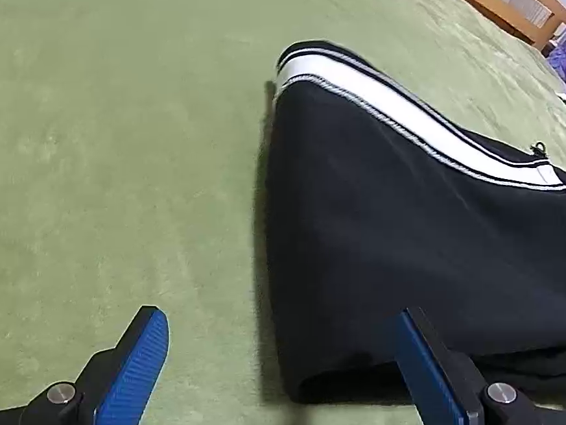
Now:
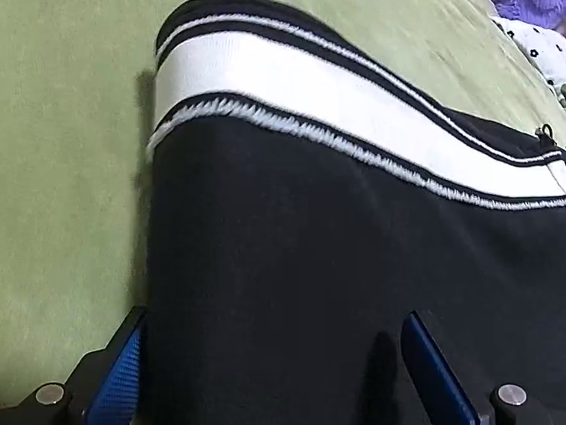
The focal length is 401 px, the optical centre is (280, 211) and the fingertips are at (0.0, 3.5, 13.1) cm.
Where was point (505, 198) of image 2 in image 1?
[492, 176]
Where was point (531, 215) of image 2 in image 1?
[512, 190]
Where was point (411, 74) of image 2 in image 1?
[444, 115]
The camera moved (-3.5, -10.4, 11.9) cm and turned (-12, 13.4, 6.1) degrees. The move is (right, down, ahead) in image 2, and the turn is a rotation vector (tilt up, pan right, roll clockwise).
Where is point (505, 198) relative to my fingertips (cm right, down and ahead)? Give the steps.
In image 1: (492, 176)
Lens distortion: significant, but it mostly cancels in the depth
Corrected for the turn = (492, 176) rotated by (12, -13.4, -6.1) degrees = (381, 78)
Shift in x = 381 - 505 = -124 px
Pixels from centre = 381 - 280 = 101 px
Depth = (focal length × move right - pixels from centre × move ahead) / shift = (401 × (-3.5) - 101 × 11.9) / (-124) = (-1403.5 - 1201.9) / (-124) = -2605.4 / (-124) = 21.0 cm
Right of the camera ≈ 13.3 cm
Down from the camera ≈ -0.8 cm
From the fingertips = (right, down, depth) - fingertips = (13.3, -0.8, 21.0) - (0.0, 3.5, 13.1) = (13.3, -4.3, 7.9) cm
Between the fingers? no
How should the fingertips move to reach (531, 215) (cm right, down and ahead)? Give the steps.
In image 1: (512, 190)
Lens distortion: significant, but it mostly cancels in the depth
Corrected for the turn = (512, 190) rotated by (12, -13.4, -6.1) degrees = (398, 91)
Shift in x = 398 - 531 = -133 px
Pixels from centre = 398 - 280 = 118 px
Depth = (focal length × move right - pixels from centre × move ahead) / shift = (401 × (-3.5) - 118 × 11.9) / (-133) = (-1403.5 - 1404.2) / (-133) = -2807.7 / (-133) = 21.1 cm
Right of the camera ≈ 15.4 cm
Down from the camera ≈ 0.3 cm
From the fingertips = (right, down, depth) - fingertips = (15.4, 0.3, 21.1) - (0.0, 3.5, 13.1) = (15.4, -3.2, 8.0) cm
Between the fingers? no
